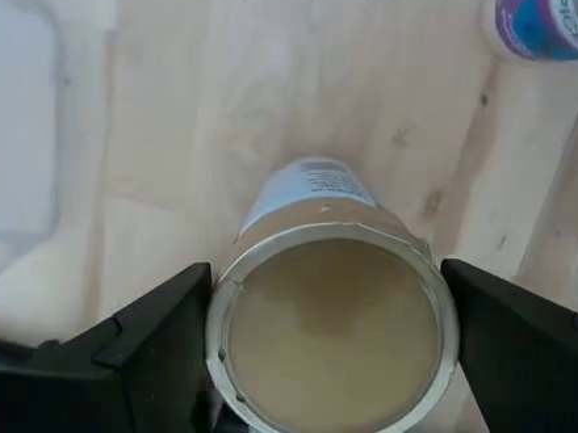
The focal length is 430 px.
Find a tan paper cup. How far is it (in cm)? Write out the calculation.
Location: (334, 320)
Edge pixels: (214, 295), (449, 295)
Span in the image = 449 - 214 = 235 px
Actual span ≈ 4.9 cm
Depth = focal length * actual span / span in the image = 430 * 4.9 / 235 = 9.0 cm
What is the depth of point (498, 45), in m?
0.19
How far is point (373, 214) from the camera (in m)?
0.09
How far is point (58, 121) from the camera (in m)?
0.24
